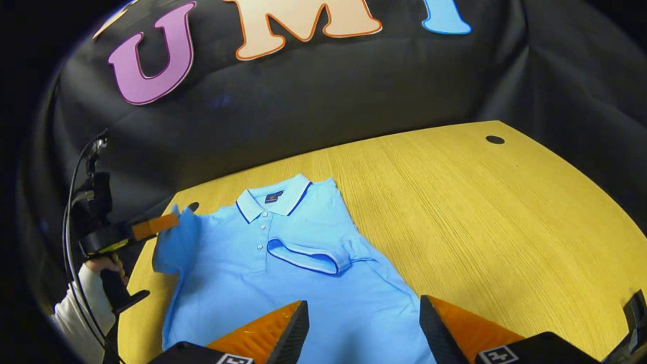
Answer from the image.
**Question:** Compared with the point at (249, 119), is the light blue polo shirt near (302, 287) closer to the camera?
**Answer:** Yes.

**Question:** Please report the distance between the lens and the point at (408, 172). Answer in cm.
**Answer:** It's roughly 44.7 cm from the lens.

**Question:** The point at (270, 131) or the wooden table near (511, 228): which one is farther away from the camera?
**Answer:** the point at (270, 131)

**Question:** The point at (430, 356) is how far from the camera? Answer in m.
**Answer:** The camera is 0.154 m from the point at (430, 356).

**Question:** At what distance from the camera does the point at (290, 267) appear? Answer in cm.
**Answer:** The depth is 31.5 cm.

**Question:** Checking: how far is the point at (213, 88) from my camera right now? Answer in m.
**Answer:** The point at (213, 88) sits about 0.480 m away.

